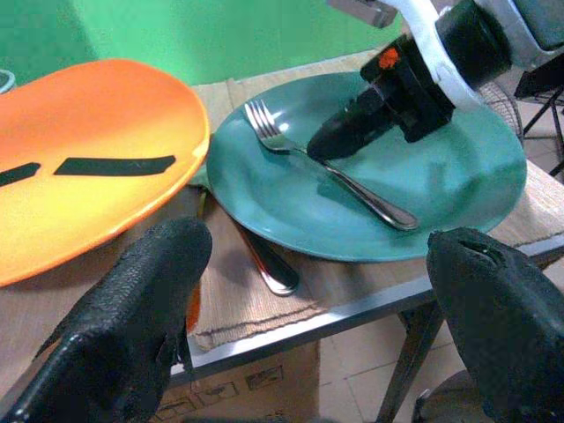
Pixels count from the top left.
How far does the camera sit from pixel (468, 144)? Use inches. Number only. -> 10.7
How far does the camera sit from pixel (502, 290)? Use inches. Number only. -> 2.7
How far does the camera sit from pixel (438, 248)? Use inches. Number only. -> 3.7
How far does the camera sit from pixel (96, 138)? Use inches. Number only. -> 9.7
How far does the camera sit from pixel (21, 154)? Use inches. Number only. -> 9.5
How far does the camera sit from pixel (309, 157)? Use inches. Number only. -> 10.7
